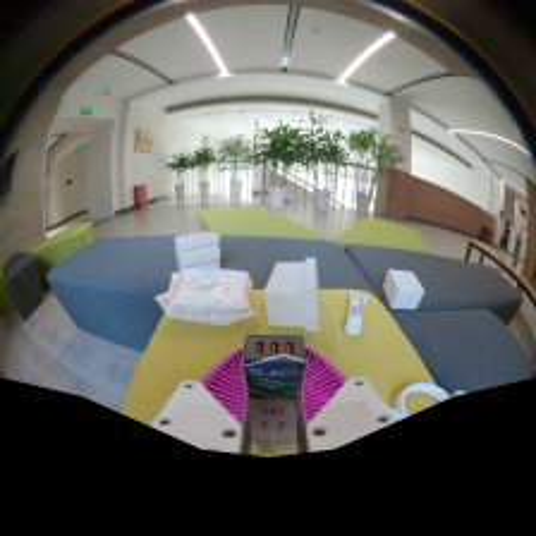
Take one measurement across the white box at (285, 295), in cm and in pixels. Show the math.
Actual size ≈ 7.0 cm
Edges: (266, 295), (317, 295)
Size in pixels = 317 − 266 = 51 px
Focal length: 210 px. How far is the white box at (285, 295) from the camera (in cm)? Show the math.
Depth = focal length × actual size / size in pixels = 210 × 7.0 / 51 = 28.8 cm
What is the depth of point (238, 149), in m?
5.24
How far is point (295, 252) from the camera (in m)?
0.73
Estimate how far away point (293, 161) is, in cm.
355.9
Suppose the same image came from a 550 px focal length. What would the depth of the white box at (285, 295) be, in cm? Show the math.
Depth = focal length × actual size / size in pixels = 550 × 7.0 / 51 = 75.5 cm
